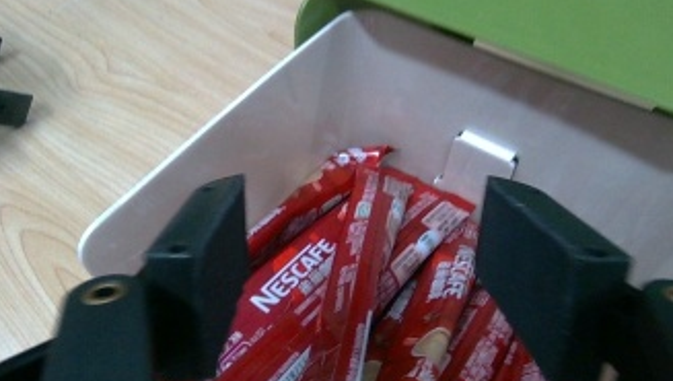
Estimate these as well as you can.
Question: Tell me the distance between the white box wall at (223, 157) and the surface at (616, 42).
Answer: About 5.0 in, straight-line.

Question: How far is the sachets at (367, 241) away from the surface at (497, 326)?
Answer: They're about 2.2 in apart.

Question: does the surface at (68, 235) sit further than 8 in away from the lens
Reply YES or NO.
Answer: YES.

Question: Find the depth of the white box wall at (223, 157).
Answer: Somewhere near 5.8 in.

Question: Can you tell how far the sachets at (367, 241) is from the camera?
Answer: 5.8 in from the camera.

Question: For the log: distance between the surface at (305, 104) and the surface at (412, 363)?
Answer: My estimate is 4.0 in.

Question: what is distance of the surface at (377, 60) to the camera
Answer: Around 7.1 in.

